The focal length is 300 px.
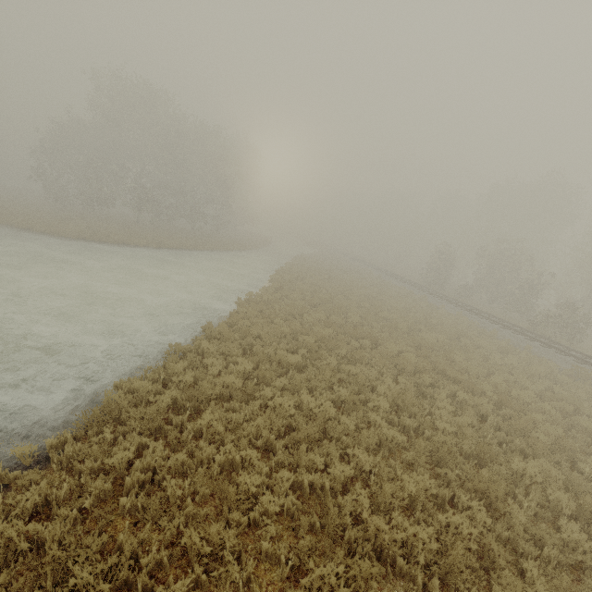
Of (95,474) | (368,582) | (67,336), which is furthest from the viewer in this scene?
(67,336)

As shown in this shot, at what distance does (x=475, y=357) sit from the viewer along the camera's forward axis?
14336 mm

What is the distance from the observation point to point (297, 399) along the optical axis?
26.4 feet

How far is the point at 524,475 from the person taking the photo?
22.7ft

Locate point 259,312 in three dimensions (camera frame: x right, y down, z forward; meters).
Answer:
(-1.89, 0.84, 15.30)

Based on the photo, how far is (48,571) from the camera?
343 cm

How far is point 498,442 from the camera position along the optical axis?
27.6ft

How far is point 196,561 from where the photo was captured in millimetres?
4145

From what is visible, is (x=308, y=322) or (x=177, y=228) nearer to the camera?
(x=308, y=322)

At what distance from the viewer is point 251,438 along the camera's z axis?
654cm

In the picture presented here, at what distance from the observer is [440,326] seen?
1783cm

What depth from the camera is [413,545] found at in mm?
4879

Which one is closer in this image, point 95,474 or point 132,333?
point 95,474

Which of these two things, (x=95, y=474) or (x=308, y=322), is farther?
(x=308, y=322)

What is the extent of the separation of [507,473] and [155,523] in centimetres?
770

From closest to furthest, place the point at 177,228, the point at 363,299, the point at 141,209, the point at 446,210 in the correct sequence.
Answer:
1. the point at 363,299
2. the point at 141,209
3. the point at 177,228
4. the point at 446,210

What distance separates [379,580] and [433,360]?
9947 mm
